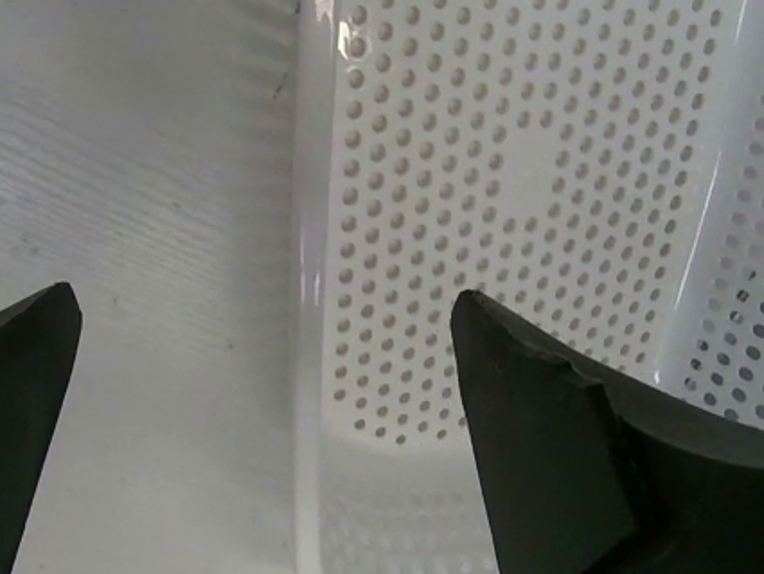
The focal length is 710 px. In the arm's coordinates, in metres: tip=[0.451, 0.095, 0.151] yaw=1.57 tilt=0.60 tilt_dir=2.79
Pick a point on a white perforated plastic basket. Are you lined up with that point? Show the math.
White perforated plastic basket: at (583, 83)
Where the gripper would land if it went straight down: (198, 154)
Error right in the image ≈ 0.165 m
Error up in the image ≈ 0.023 m
Image right, in the arm's axes = (cos(yaw), sin(yaw)) = (cos(1.57), sin(1.57)) = (0.001, 1.000)
Image up, in the arm's axes = (-sin(yaw), cos(yaw)) = (-1.000, 0.001)
Move = error right × image right + error up × image up = 0.165 × (0.001, 1.000) + 0.023 × (-1.000, 0.001) = (-0.023, 0.165) m
Target = tip + move = (0.451, 0.095) + (-0.023, 0.165) = (0.428, 0.260) m
Distance to move = √((-0.023)² + 0.165²) = 0.167 m
Lined up (within 0.02 m)? 0.167 ≥ 0.02, so no
